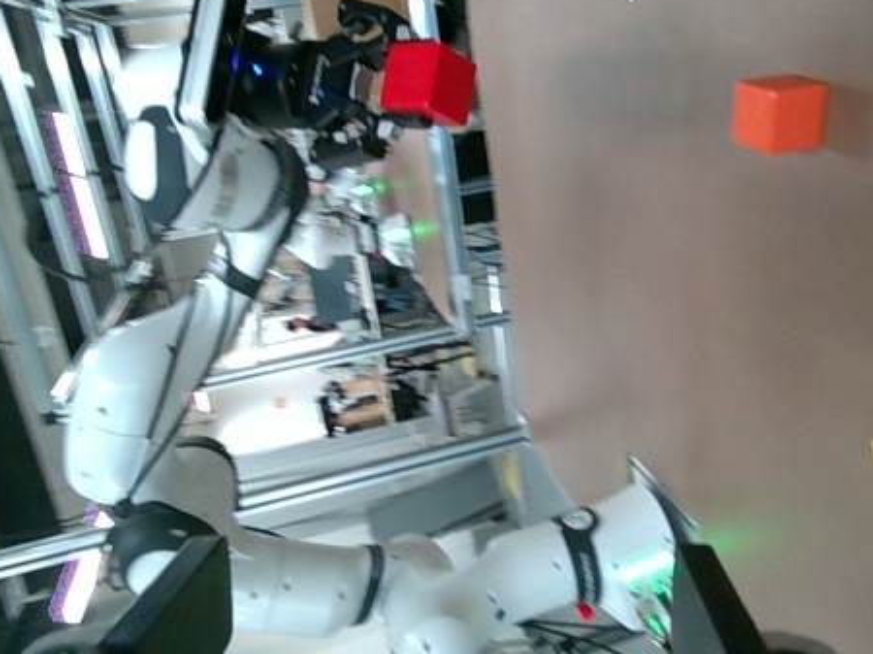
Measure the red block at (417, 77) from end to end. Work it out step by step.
Real size ≈ 6.8 cm
Edge pixels: (386, 70), (475, 92)
Apparent size = √((475 − 386)² + (92 − 70)²) = 92 px
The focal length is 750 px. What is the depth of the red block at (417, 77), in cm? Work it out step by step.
Distance = focal length × real size / apparent size = 750 × 6.8 / 92 = 55.4 cm
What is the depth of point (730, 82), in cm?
68.6
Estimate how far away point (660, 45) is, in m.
0.79
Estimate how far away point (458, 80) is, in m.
0.56
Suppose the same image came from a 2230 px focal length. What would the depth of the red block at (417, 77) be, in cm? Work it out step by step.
Distance = focal length × real size / apparent size = 2230 × 6.8 / 92 = 164.8 cm
